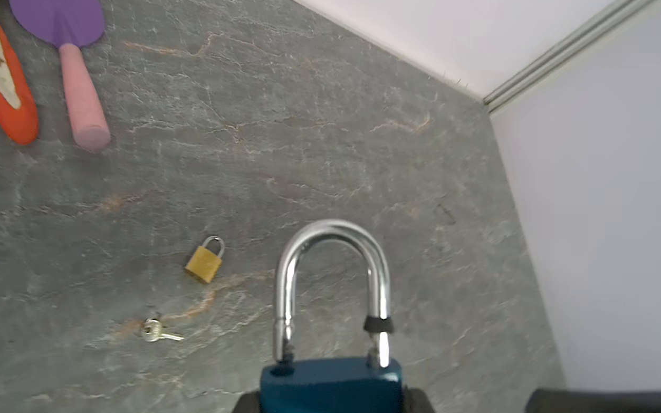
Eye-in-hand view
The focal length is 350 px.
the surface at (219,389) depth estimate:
298 millimetres.
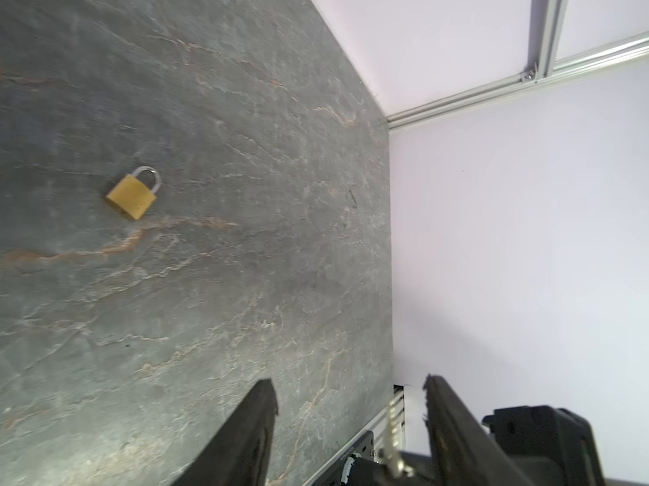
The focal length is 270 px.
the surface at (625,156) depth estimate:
536 millimetres.
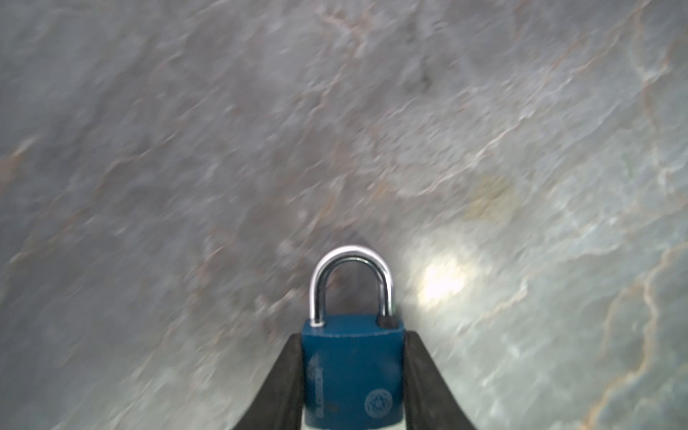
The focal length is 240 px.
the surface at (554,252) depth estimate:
100 millimetres.
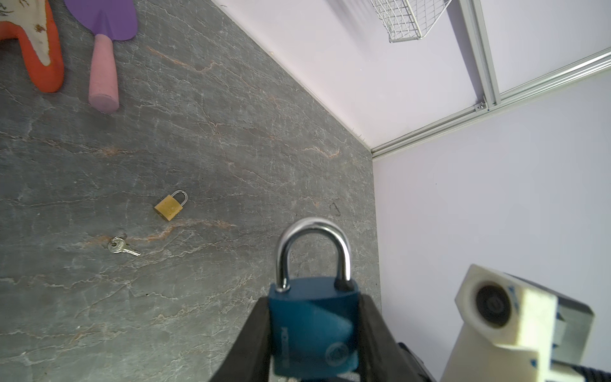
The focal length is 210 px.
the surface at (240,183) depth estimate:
387 millimetres.
